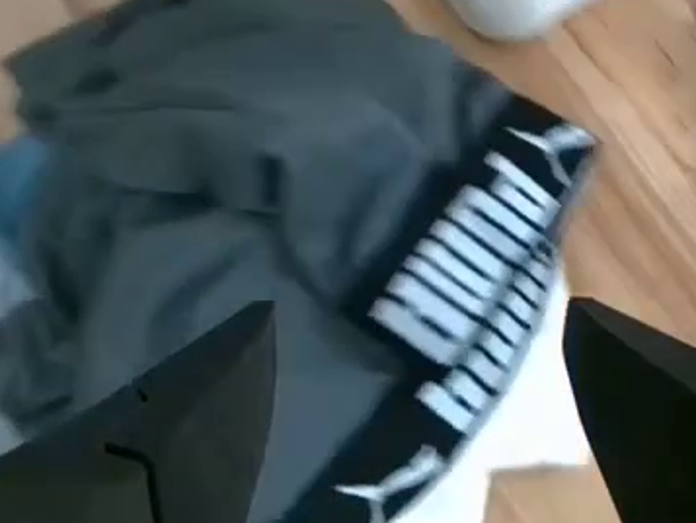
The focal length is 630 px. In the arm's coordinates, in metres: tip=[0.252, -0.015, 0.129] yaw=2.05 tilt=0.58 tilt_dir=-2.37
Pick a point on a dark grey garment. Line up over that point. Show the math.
Dark grey garment: at (223, 137)
Going straight down, the gripper lands at: (454, 326)
Offset right in the picture ≈ -0.060 m
Offset up in the picture ≈ 0.049 m
Picture right, in the arm's axes = (cos(yaw), sin(yaw)) = (cos(2.05), sin(2.05)) = (-0.461, 0.887)
Picture up, in the arm's axes = (-sin(yaw), cos(yaw)) = (-0.887, -0.461)
Move = offset right · picture right + offset up · picture up = -0.060 · (-0.461, 0.887) + 0.049 · (-0.887, -0.461) = (-0.016, -0.076) m
Goal = tip + move = (0.252, -0.015) + (-0.016, -0.076) = (0.236, -0.091) m
Distance to move = √((-0.016)² + (-0.076)²) = 0.078 m
Already lined up (within 0.02 m)? 0.078 ≥ 0.02, so no
